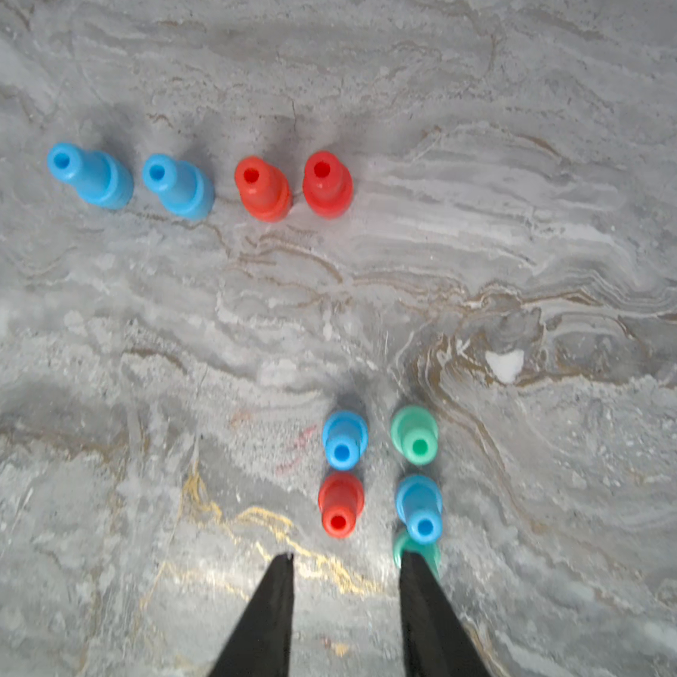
<question>Is the red cap near (x=326, y=175) less than 7.7 cm away from the gripper tips or not? True or false?</question>
<answer>False.</answer>
